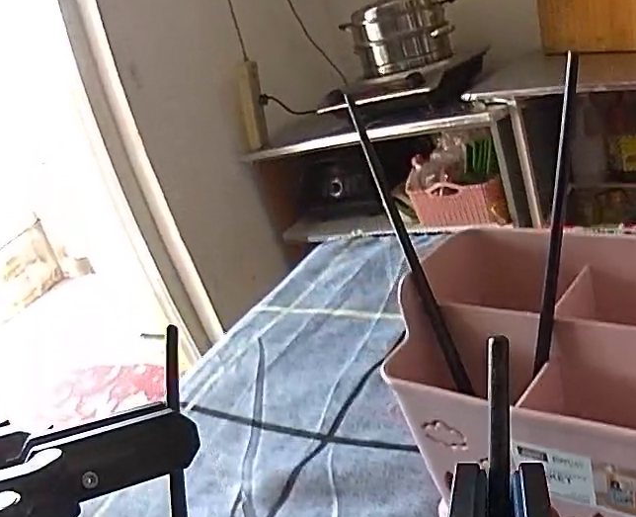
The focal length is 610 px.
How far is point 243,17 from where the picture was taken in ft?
5.19

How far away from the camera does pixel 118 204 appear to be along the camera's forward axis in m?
1.49

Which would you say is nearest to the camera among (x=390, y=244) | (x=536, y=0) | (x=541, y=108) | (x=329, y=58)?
(x=390, y=244)

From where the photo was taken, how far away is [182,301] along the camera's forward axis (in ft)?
5.23

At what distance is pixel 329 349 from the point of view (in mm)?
533

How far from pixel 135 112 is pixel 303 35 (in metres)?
0.61

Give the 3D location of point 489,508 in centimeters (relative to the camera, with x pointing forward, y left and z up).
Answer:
(10.2, -3.0, -4.6)

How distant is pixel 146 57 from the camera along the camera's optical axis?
1.39 metres

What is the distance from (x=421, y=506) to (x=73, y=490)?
242 millimetres

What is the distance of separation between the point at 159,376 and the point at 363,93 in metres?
1.28

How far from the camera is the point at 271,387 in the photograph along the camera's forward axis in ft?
1.68

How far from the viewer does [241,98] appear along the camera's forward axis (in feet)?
5.17

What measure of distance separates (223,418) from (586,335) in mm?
337

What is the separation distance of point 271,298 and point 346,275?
3.57 inches

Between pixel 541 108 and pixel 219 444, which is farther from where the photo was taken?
pixel 541 108

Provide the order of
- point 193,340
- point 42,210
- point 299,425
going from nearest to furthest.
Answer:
point 299,425 < point 193,340 < point 42,210

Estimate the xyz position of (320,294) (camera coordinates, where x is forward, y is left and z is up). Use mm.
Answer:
(638, -3, -37)

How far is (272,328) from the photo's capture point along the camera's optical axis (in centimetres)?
60.5

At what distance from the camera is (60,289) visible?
382.5 centimetres

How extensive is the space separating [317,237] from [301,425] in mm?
1221

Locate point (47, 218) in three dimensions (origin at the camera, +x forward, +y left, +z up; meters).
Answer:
(3.801, 1.838, 0.301)

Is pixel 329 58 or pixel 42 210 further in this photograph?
pixel 42 210
